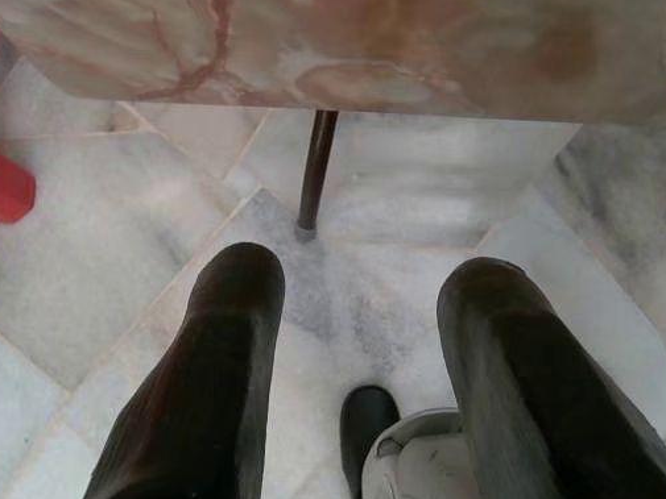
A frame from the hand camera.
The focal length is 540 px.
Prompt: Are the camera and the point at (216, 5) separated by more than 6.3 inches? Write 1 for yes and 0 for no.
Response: 1

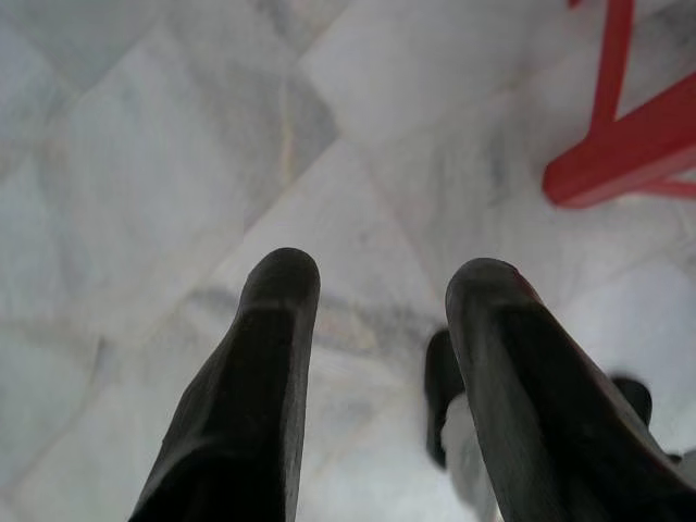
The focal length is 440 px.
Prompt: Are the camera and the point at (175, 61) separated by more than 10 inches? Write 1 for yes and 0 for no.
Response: 1

